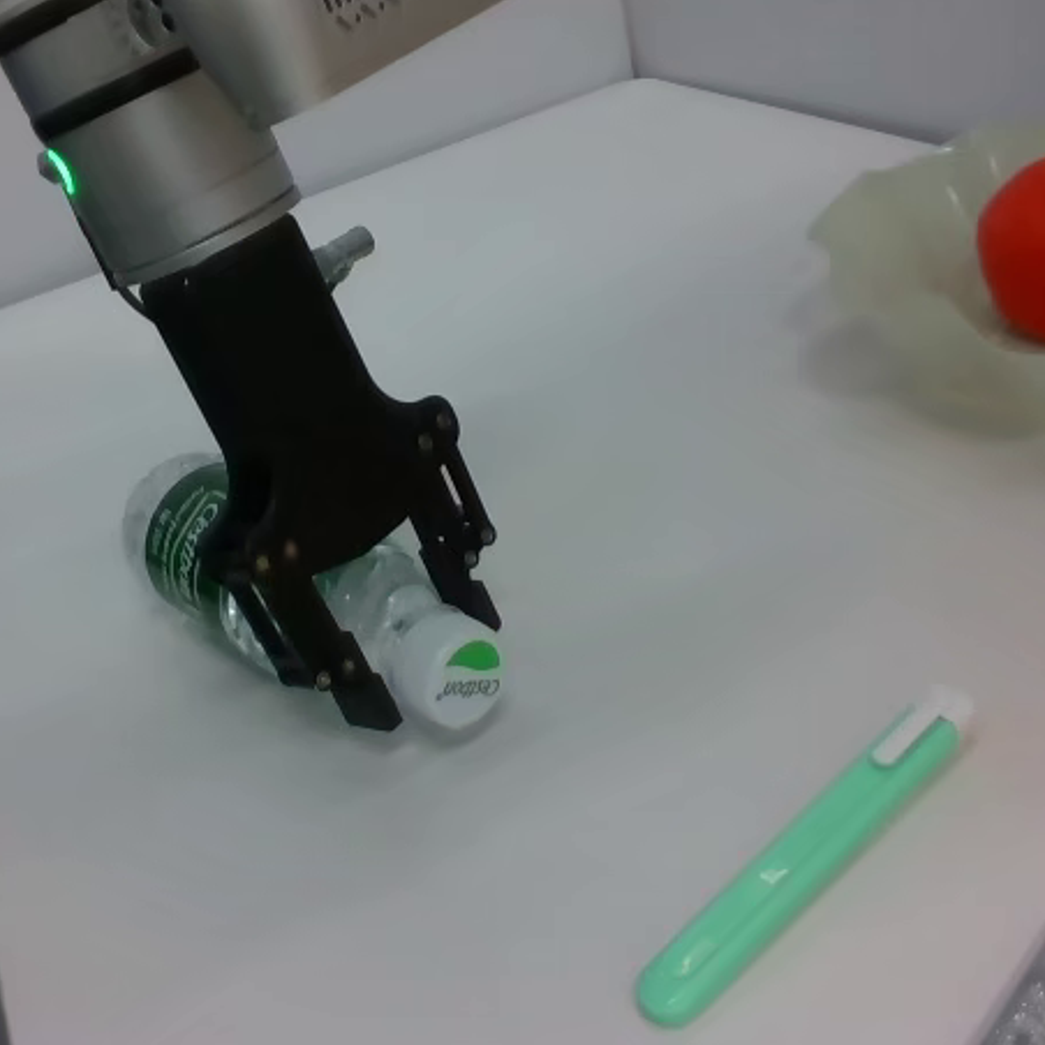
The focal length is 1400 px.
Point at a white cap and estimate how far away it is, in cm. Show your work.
Position in the image: (445, 683)
Edges: (421, 721), (476, 622)
Size in pixels = √((476 − 421)² + (721 − 622)²) = 113 px
Real size ≈ 3.4 cm
Distance from the camera = focal length × real size / size in pixels = 1400 × 3.4 / 113 = 42.1 cm
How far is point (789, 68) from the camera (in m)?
0.88
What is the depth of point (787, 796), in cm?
38.5
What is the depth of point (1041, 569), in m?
0.44
